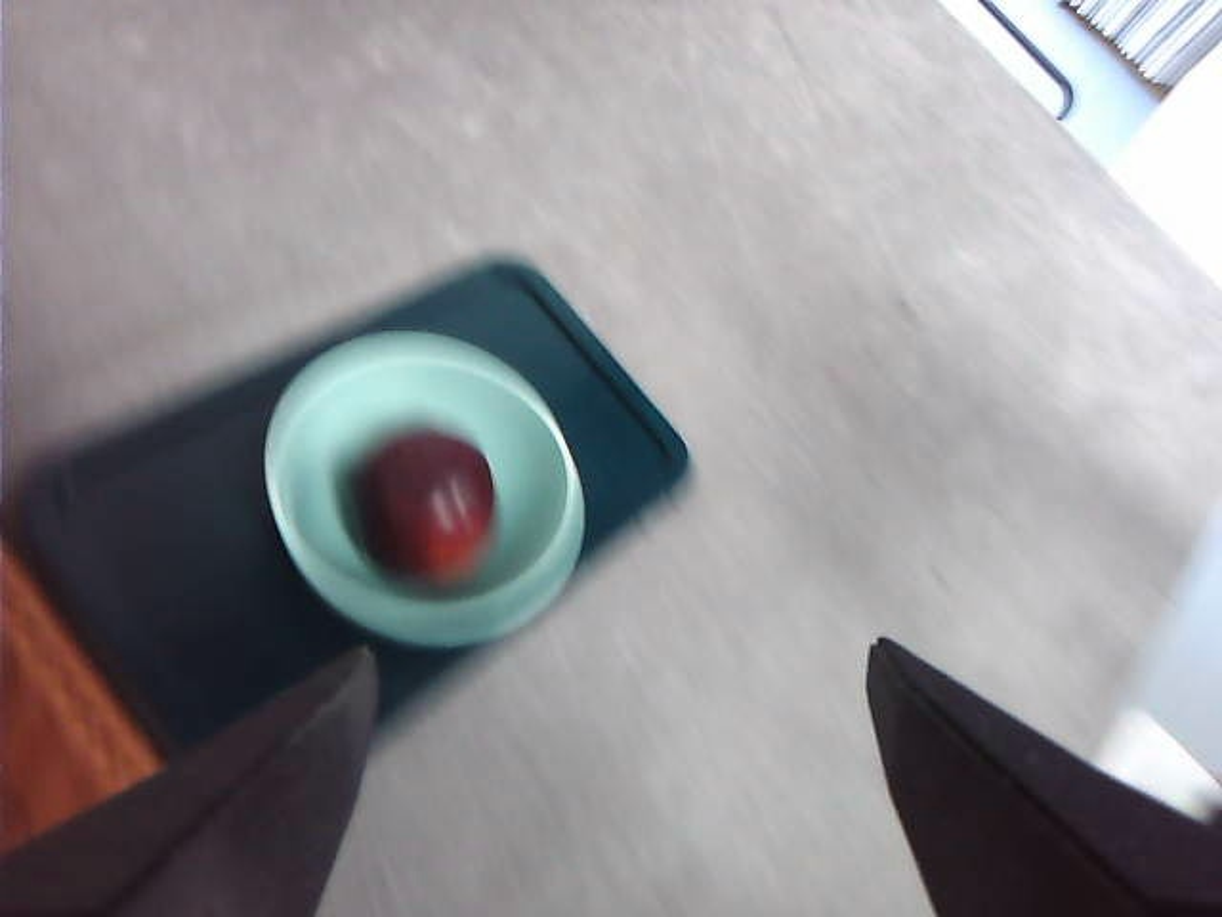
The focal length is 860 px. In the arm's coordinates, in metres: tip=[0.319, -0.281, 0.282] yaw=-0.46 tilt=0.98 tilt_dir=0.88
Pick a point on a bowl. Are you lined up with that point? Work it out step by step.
Bowl: at (316, 518)
Where the gripper would land, going straight down: (410, 900)
Gap right in the image ≈ -0.060 m
Gap up in the image ≈ 0.139 m
Image right, in the arm's axes = (cos(yaw), sin(yaw)) = (cos(-0.46), sin(-0.46)) = (0.896, -0.444)
Image up, in the arm's axes = (-sin(yaw), cos(yaw)) = (0.444, 0.896)
Move = gap right · image right + gap up · image up = -0.060 · (0.896, -0.444) + 0.139 · (0.444, 0.896) = (0.008, 0.151) m
Goal = tip + move = (0.319, -0.281) + (0.008, 0.151) = (0.327, -0.130) m
Distance to move = √(0.008² + 0.151²) = 0.151 m
Lined up (within 0.02 m)? 0.151 ≥ 0.02, so no
